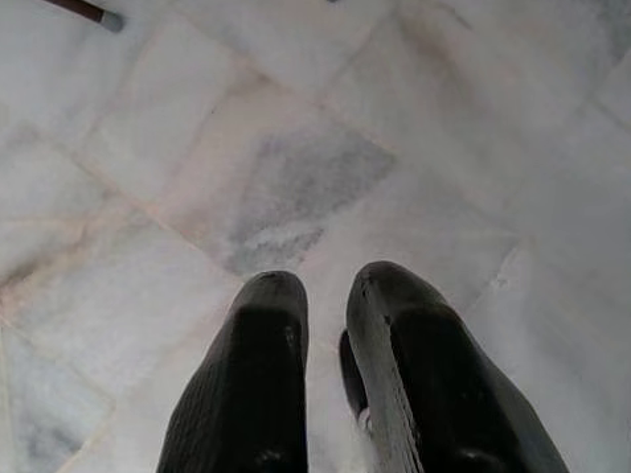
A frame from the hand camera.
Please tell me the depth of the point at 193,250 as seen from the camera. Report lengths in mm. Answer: around 726 mm
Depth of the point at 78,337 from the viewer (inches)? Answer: around 28.5 in
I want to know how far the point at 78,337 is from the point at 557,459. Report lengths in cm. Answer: around 75.7 cm
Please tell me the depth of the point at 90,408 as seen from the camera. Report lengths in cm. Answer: around 70.4 cm
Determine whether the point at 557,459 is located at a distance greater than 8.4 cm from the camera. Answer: no
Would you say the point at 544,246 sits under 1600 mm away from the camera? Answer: yes
